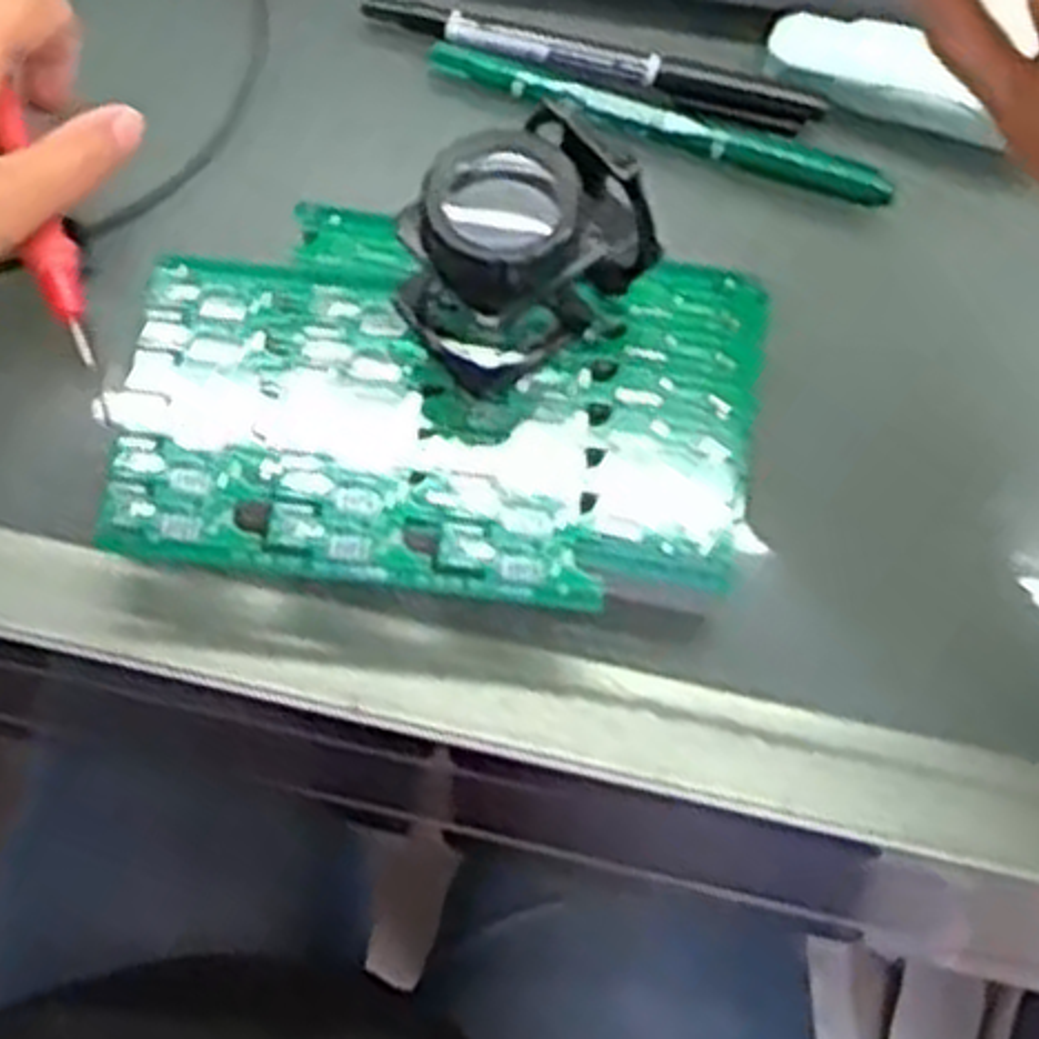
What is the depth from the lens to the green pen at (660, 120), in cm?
45.2
